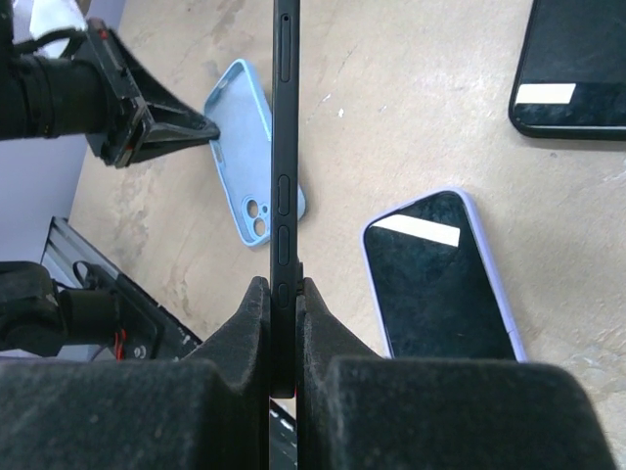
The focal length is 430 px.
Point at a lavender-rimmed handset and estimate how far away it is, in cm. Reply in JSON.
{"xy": [444, 279], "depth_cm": 24.5}
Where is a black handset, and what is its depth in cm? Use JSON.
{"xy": [604, 69], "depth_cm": 20.2}
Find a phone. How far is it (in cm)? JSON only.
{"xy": [285, 147], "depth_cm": 11.9}
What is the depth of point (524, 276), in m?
0.23
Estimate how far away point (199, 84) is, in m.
0.47
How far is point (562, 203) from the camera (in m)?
0.22
